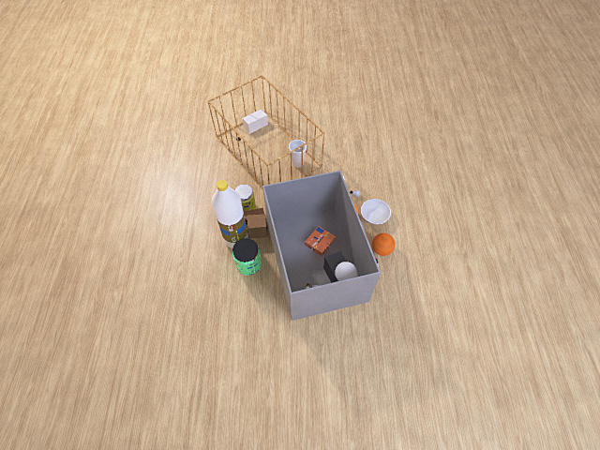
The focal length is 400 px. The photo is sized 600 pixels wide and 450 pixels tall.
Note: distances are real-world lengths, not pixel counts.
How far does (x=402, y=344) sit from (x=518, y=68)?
1511 mm

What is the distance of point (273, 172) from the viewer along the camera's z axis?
1.585 meters

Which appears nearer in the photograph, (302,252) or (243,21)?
(302,252)

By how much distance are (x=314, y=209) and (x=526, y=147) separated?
0.945 meters

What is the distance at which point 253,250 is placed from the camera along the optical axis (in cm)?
127.8

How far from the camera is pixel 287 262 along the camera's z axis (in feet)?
4.511

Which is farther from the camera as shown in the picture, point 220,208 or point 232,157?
point 232,157

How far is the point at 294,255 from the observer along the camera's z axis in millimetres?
1388

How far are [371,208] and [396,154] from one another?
0.986 ft

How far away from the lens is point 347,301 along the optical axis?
124.6 cm

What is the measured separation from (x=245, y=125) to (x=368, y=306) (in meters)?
0.908

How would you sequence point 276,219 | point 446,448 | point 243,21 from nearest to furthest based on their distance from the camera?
point 446,448 → point 276,219 → point 243,21

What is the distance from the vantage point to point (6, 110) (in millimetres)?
1769

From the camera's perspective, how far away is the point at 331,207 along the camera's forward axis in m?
1.478

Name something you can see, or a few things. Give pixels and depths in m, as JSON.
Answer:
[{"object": "jar", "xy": [247, 256], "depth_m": 1.267}, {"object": "box", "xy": [320, 241], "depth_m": 1.388}, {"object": "ball", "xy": [345, 271], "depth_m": 1.198}]

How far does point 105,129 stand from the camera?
1707 mm

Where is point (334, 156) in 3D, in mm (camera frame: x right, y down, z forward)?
(140, -281, 1632)

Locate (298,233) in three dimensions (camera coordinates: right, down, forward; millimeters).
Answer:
(-5, 32, 1434)
